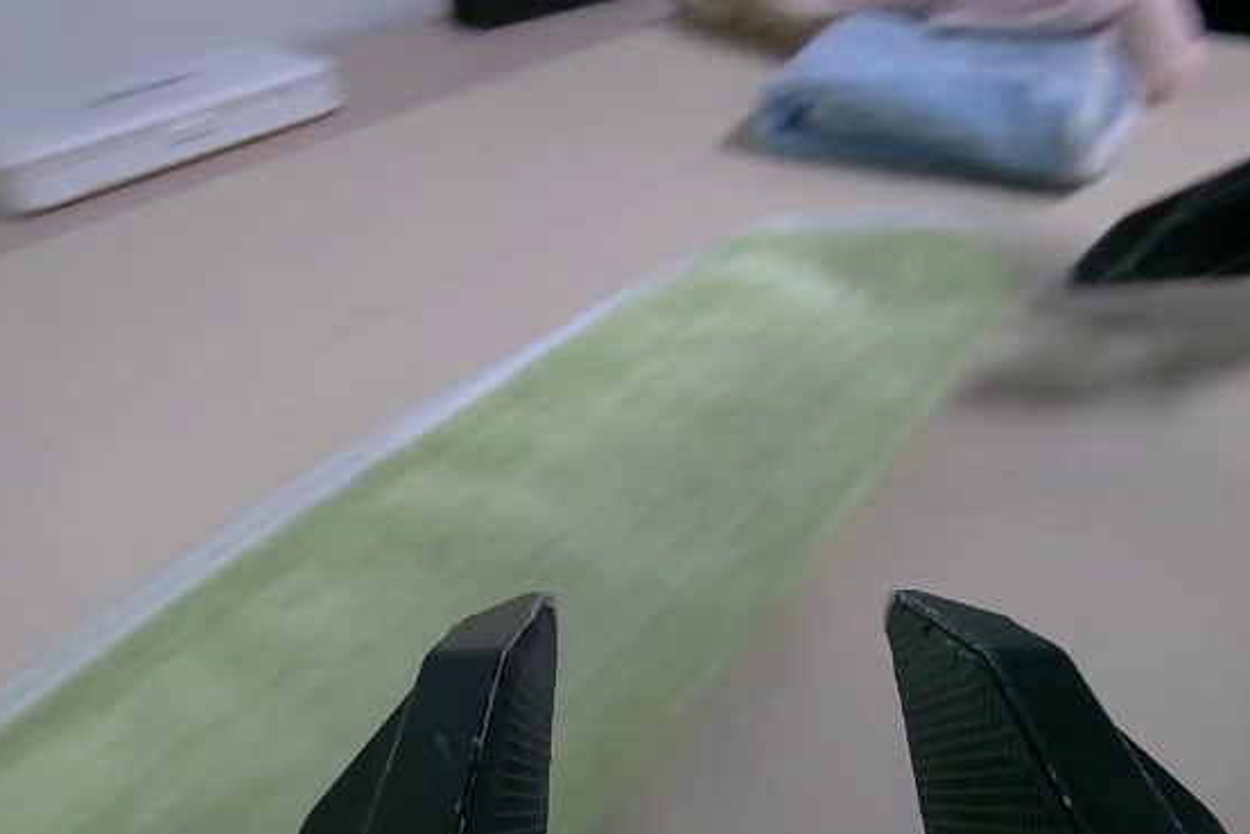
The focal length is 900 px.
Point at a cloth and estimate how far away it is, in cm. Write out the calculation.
Location: (889, 89)
Endpoints: (770, 84), (1135, 114)
Span in pixels = √((1135 − 770)² + (114 − 84)²) = 366 px
True span ≈ 16.6 cm
Depth = focal length × true span ÷ span in pixels = 900 × 16.6 ÷ 366 = 40.8 cm
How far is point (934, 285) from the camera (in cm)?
31.2
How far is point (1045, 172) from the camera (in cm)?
39.3
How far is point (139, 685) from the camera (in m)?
0.188
